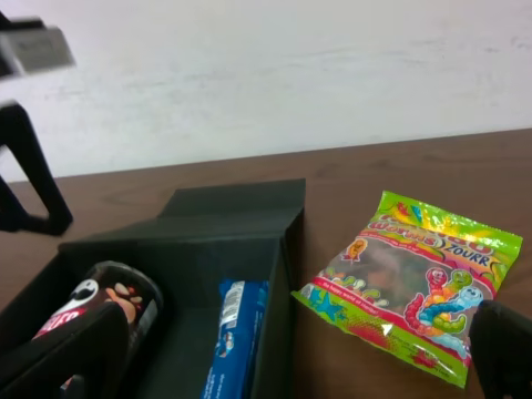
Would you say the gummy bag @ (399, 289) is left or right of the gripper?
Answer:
right
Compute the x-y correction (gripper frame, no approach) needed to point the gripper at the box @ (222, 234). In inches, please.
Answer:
2 inches to the left, 3 inches down
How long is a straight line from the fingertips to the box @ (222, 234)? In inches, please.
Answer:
8 inches
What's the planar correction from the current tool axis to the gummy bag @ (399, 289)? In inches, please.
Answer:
3 inches to the right, 5 inches down
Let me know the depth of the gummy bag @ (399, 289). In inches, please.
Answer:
11 inches
